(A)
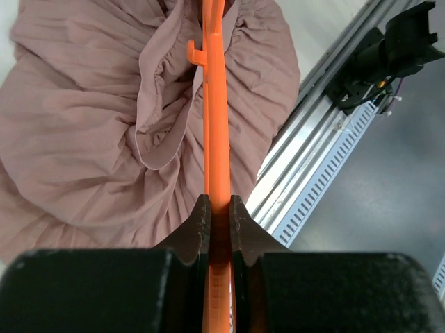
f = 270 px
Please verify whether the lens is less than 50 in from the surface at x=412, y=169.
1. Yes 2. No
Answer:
1.
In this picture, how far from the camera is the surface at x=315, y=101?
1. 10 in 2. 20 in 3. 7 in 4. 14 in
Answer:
2.
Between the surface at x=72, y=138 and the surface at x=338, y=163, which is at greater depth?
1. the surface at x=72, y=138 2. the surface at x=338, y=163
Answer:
2.
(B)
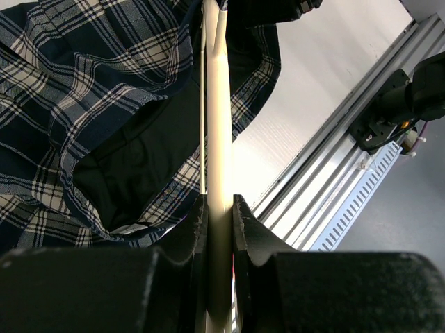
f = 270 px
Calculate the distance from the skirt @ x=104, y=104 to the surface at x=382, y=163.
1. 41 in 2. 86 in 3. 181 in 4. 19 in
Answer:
4.
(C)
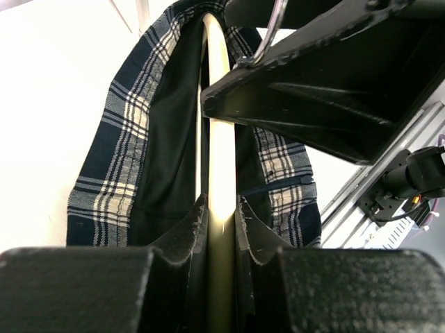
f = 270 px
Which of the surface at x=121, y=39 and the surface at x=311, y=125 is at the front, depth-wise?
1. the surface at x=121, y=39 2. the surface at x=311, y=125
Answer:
2.
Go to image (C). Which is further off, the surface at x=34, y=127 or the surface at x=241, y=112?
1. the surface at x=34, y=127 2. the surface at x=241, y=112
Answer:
1.
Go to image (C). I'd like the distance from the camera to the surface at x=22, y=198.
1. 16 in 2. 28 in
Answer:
1.
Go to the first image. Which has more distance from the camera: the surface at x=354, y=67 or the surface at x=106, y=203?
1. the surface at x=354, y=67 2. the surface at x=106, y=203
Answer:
1.
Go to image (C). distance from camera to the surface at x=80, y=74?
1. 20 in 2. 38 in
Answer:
1.
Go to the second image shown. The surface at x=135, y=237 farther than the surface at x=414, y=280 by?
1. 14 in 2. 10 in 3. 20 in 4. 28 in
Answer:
2.
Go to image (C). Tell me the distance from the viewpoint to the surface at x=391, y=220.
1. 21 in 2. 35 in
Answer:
1.
